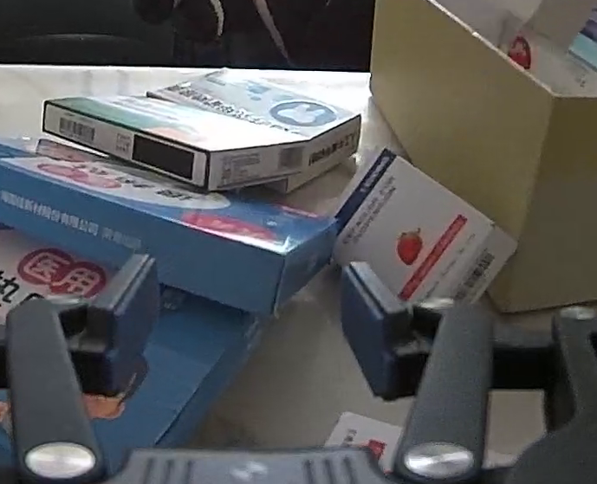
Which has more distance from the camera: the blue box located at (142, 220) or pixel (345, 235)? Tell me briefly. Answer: pixel (345, 235)
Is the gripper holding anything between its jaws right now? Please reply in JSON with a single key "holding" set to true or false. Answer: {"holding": false}
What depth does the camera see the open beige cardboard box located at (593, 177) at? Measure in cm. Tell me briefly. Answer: Maybe 26.4 cm.
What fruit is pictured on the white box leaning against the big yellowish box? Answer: A red strawberry
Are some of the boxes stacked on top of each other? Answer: Yes, they are
